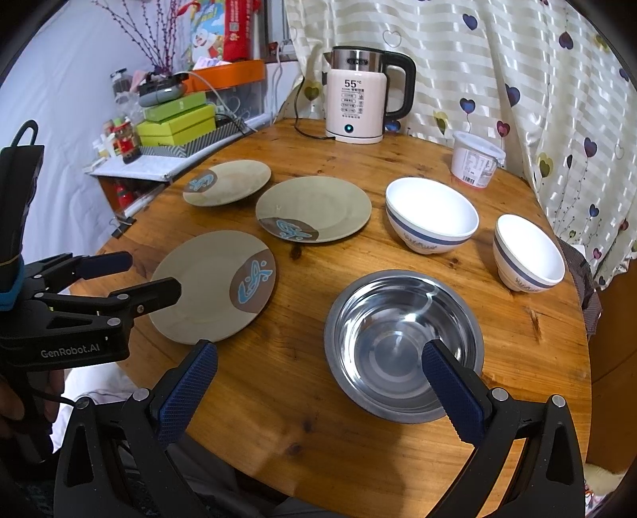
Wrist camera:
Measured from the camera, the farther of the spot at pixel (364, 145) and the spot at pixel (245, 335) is the spot at pixel (364, 145).
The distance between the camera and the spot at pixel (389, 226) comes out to 0.31 m.
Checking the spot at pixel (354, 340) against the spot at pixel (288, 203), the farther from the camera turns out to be the spot at pixel (288, 203).
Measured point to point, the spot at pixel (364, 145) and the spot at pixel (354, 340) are 0.47 m apart.
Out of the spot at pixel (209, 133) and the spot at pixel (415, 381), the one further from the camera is the spot at pixel (209, 133).
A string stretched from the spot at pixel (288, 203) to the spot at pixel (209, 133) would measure 0.41 m.
